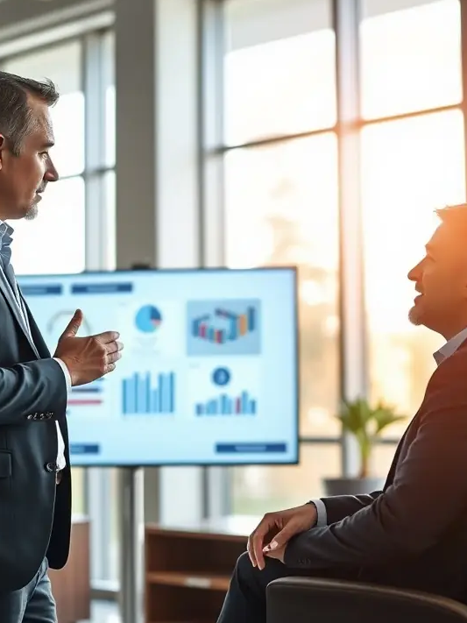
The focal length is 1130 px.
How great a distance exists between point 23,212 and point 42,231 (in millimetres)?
6006

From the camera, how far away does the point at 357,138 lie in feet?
21.0

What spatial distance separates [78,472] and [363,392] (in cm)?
254

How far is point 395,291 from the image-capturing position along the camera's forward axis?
20.5 feet

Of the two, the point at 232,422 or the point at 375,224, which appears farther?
the point at 375,224

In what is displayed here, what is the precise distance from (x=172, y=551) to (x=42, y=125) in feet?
12.3

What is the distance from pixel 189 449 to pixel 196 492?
2362 mm

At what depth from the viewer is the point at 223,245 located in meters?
7.17

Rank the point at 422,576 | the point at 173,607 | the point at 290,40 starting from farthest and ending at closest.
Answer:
the point at 290,40 > the point at 173,607 > the point at 422,576

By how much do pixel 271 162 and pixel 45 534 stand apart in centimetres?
498

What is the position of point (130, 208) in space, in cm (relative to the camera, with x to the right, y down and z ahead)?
(-64, -64, 703)

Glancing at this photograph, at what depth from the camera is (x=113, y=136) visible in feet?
25.0

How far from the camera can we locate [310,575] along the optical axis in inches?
97.6

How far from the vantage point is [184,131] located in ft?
23.2

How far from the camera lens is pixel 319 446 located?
21.5 ft

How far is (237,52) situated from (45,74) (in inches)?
63.8

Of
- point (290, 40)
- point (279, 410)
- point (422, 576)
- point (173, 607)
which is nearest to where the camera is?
point (422, 576)

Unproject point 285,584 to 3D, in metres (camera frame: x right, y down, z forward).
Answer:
(0.10, 0.55, 2.30)

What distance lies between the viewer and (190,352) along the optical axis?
4761 millimetres

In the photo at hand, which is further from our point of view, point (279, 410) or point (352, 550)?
point (279, 410)

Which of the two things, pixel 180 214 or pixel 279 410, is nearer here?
pixel 279 410

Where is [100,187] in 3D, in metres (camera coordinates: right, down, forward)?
(-0.92, -0.86, 7.79)

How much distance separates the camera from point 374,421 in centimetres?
570
